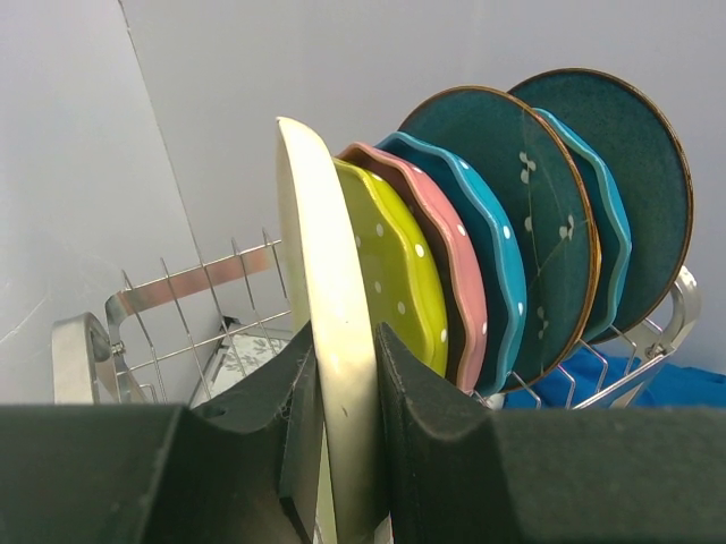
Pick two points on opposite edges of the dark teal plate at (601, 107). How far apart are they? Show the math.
Actual size ≈ 16.2 cm
Edge pixels: (573, 69), (670, 286)
Size in pixels = √((670 − 573)² + (286 − 69)²) = 238 px
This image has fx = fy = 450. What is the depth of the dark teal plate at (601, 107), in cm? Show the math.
Depth = focal length × actual size ÷ size in pixels = 450 × 16.2 ÷ 238 = 30.6 cm
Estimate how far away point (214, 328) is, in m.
0.823
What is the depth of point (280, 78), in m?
0.517
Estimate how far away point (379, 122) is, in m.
0.535
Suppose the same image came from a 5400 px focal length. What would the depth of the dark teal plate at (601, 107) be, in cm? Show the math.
Depth = focal length × actual size ÷ size in pixels = 5400 × 16.2 ÷ 238 = 367.6 cm
